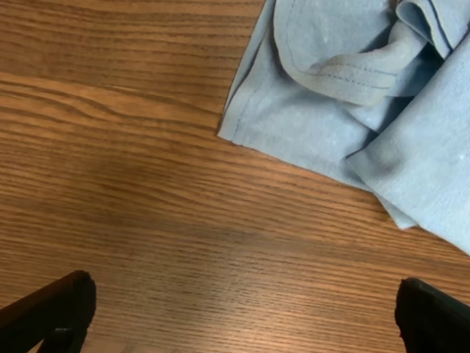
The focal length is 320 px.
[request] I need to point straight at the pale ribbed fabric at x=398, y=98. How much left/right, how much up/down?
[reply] right by 8.3 centimeters, up by 3.4 centimeters
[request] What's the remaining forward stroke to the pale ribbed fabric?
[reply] 10.5 centimeters
